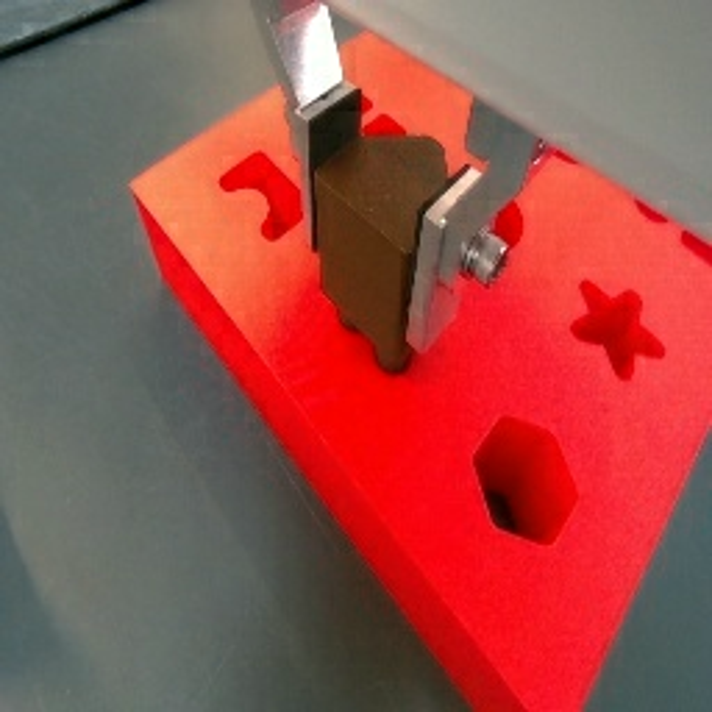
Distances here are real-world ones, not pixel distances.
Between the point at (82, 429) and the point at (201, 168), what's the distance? Roughly 4.2 inches.
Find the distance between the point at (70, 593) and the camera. Roughly 6.8 inches from the viewpoint.
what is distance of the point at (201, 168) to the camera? Estimated at 8.1 inches.
